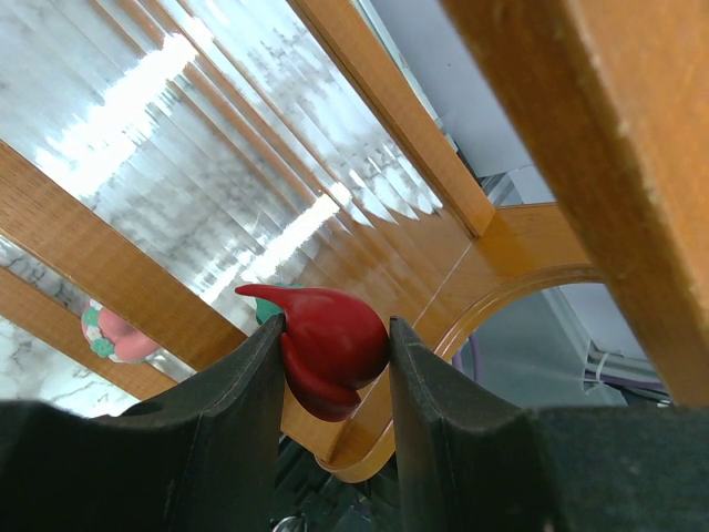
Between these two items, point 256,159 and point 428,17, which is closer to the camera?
point 256,159

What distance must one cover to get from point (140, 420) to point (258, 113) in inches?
11.28

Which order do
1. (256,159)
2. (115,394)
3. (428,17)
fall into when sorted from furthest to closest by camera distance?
(428,17), (256,159), (115,394)

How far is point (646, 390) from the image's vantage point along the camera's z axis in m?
0.510

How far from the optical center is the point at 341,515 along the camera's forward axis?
0.364 meters

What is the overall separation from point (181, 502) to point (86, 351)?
22.5 centimetres

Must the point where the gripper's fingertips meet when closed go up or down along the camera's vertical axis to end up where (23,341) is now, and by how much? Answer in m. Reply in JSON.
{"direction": "down", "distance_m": 0.022}

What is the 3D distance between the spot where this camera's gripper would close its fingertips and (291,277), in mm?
189

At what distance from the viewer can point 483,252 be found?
20.6cm

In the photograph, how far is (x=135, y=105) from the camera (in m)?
0.268

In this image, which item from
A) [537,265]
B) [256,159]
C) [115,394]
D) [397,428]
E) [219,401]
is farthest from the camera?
[256,159]

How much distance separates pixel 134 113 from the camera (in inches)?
10.57

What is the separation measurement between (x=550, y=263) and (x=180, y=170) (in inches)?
9.17

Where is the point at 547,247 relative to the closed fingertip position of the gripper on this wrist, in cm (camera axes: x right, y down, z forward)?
(8.6, -2.9, 3.1)

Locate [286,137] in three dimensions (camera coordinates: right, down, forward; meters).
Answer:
(-0.053, -0.100, 0.325)

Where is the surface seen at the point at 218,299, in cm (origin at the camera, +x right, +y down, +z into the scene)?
(-9.8, 2.0, 30.5)

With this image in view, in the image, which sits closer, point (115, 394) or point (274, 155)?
point (115, 394)

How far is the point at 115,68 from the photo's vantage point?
26.1 centimetres

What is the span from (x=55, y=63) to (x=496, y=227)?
0.859ft

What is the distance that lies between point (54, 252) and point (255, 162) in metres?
0.202

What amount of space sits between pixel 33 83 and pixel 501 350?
0.449 m

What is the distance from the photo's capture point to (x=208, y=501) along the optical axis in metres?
0.066

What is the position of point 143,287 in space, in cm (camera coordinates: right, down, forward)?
(-6.8, 0.5, 13.7)

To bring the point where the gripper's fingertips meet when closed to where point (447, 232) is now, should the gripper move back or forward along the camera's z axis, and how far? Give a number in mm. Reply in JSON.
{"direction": "forward", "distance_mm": 62}

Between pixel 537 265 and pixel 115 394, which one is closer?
pixel 537 265

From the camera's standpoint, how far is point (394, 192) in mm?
377

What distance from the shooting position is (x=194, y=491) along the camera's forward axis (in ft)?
0.198
